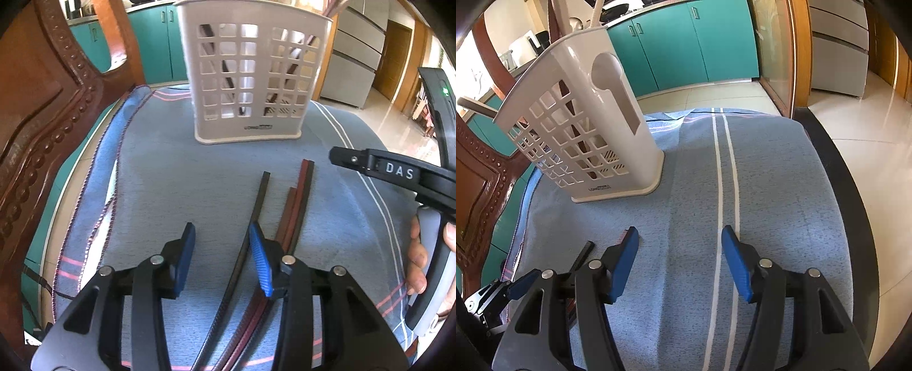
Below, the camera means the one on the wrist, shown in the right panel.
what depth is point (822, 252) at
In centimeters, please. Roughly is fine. Approximately 8 centimeters
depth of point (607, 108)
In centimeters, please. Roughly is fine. Approximately 10 centimeters
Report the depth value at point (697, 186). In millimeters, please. Approximately 149 millimeters
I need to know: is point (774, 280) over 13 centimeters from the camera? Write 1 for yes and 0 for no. 0
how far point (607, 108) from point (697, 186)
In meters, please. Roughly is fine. Approximately 0.10 meters
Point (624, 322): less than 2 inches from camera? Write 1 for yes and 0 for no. 0
